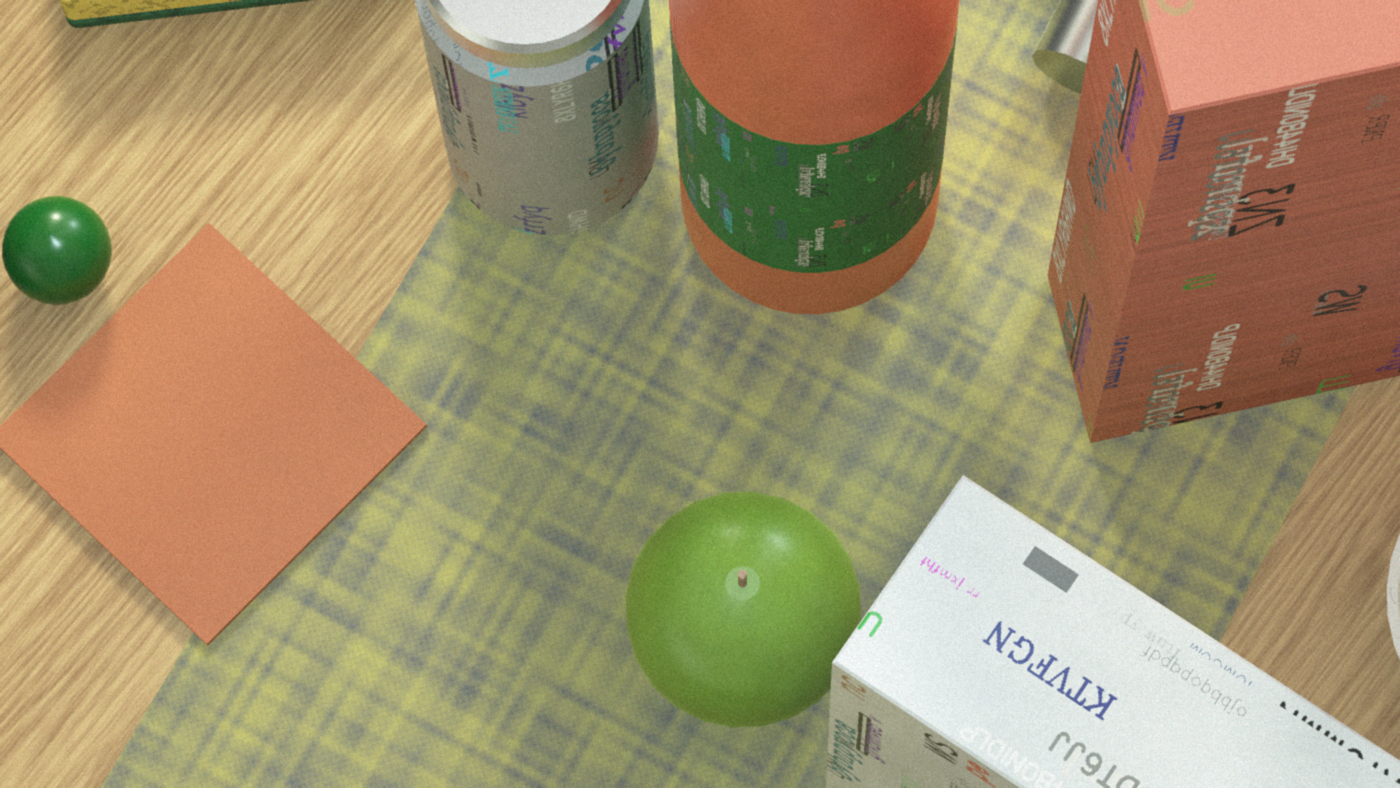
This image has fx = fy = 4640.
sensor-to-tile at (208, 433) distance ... 4 feet
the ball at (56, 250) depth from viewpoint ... 4 feet
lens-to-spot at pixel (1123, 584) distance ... 4 feet
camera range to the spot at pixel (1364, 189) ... 4 feet
